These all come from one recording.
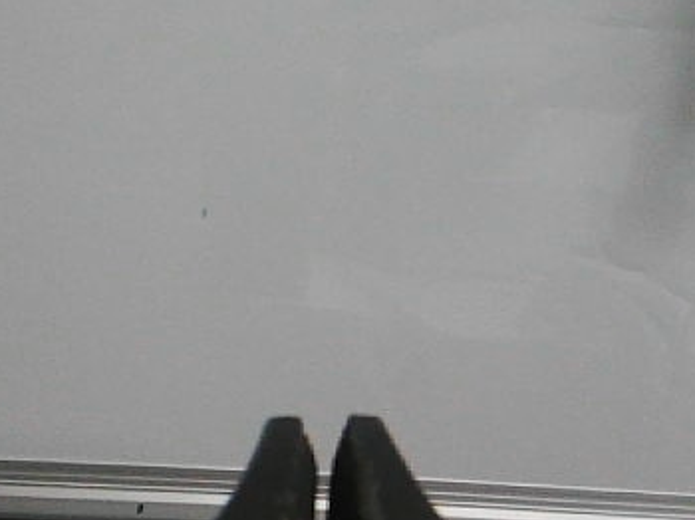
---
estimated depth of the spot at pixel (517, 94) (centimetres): 26.8
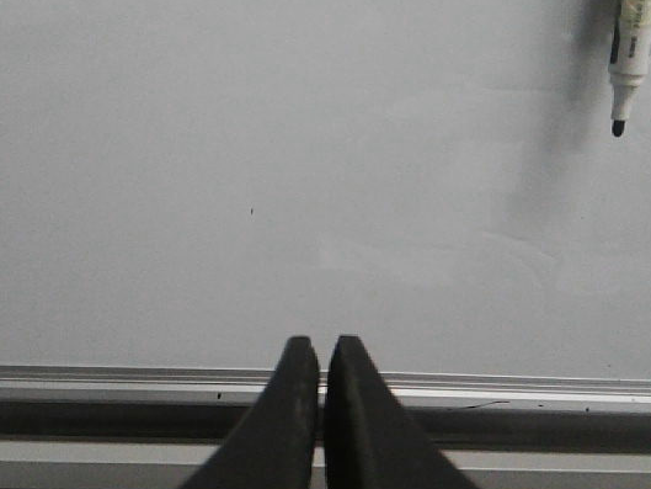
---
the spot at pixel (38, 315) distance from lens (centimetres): 29.0
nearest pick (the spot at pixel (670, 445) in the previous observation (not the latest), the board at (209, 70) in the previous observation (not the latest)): board at (209, 70) in the previous observation (not the latest)
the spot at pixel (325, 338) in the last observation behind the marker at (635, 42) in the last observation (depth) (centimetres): 6.5
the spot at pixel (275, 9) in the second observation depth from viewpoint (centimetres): 24.5
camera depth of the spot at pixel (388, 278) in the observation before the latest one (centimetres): 28.5
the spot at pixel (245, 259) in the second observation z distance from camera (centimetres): 28.5
